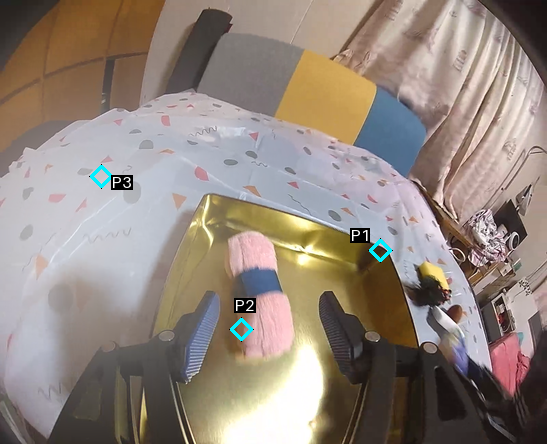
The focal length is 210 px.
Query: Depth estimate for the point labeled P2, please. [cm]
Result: ~16.5 centimetres
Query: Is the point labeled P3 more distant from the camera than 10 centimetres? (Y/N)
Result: Y
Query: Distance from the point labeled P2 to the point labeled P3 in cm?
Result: ~31.1 centimetres
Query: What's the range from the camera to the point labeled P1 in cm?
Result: ~28.8 centimetres
